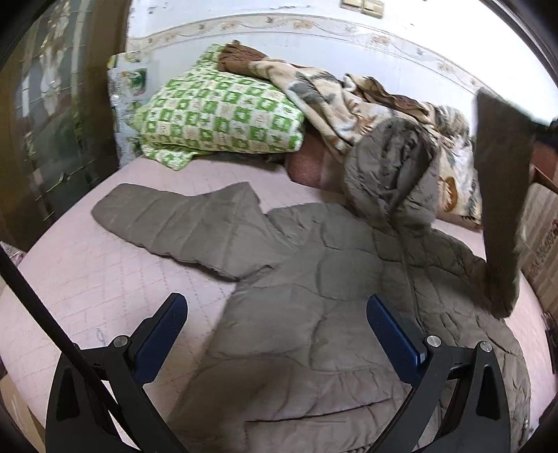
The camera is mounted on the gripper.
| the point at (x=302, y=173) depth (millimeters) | 584 |
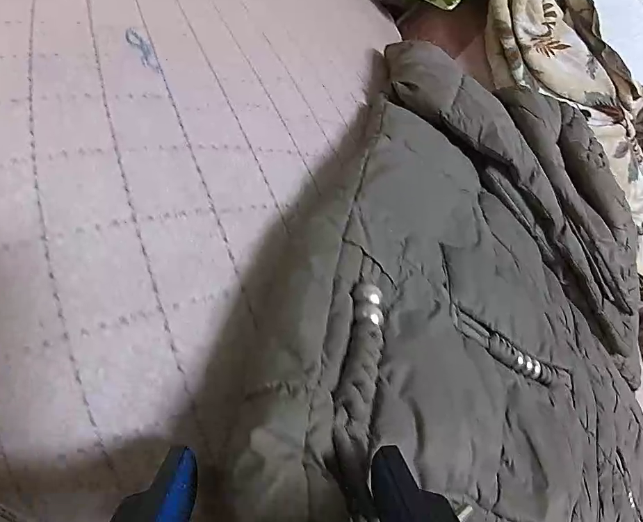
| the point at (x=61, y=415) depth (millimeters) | 101 |
